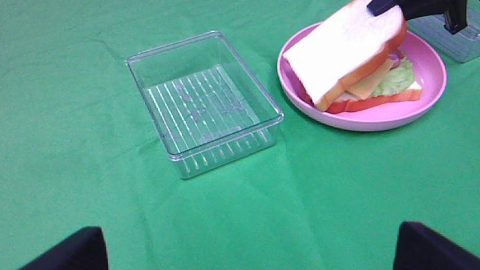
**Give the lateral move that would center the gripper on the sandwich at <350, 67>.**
Right by 12.2 centimetres.

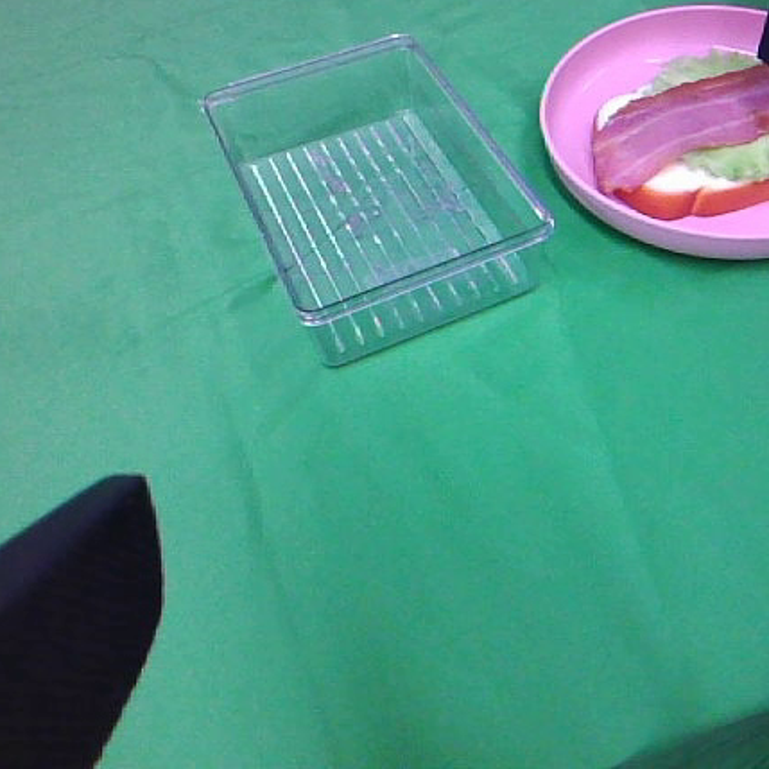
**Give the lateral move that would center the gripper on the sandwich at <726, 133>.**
Right by 14.5 centimetres.

